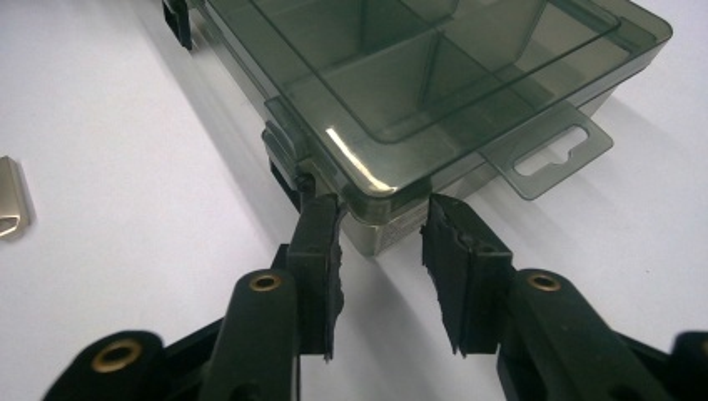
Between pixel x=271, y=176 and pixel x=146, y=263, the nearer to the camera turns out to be pixel x=146, y=263.
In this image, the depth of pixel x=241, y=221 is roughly 13.7 cm.
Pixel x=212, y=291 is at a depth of 12.2 cm.
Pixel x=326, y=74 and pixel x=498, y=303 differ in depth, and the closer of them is pixel x=498, y=303.
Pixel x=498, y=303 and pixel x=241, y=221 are 9.7 cm apart.
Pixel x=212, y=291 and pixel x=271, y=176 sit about 5.0 cm from each other.
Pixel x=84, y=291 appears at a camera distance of 12.1 cm.
